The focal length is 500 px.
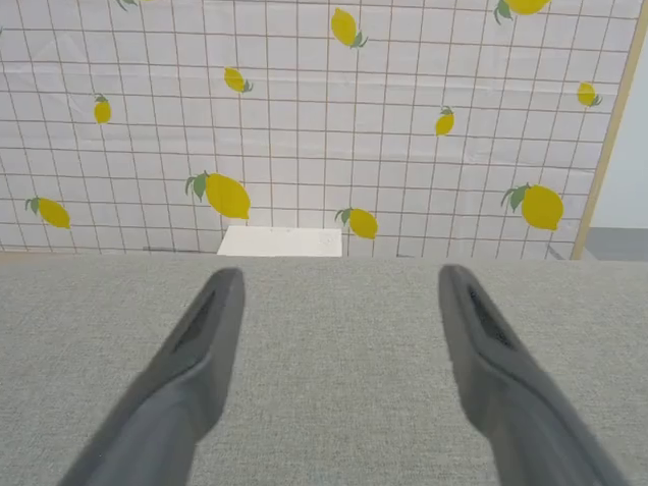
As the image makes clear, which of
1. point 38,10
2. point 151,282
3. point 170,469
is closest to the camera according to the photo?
point 170,469

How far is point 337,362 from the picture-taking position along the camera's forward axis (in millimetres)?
306

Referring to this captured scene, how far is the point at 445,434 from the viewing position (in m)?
0.26

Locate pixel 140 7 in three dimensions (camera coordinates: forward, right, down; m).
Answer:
(0.782, -0.289, -0.371)

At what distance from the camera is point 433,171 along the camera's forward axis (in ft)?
2.97

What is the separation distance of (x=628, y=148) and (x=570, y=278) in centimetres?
75.8

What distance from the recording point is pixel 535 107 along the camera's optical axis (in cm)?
84.7

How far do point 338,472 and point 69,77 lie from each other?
83.3 centimetres

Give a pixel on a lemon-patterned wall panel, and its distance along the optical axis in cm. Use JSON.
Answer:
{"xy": [284, 93], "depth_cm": 84.2}

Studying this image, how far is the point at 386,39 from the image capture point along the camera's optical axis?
800 millimetres

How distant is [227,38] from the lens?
0.80 metres

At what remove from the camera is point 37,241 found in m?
0.99

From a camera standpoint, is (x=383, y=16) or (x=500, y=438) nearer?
(x=500, y=438)

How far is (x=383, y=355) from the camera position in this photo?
314 mm

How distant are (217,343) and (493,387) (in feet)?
0.16

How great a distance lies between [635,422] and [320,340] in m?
0.18

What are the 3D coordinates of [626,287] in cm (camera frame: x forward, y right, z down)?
(40.1, 24.5, 3.6)

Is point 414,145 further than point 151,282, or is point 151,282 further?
point 414,145
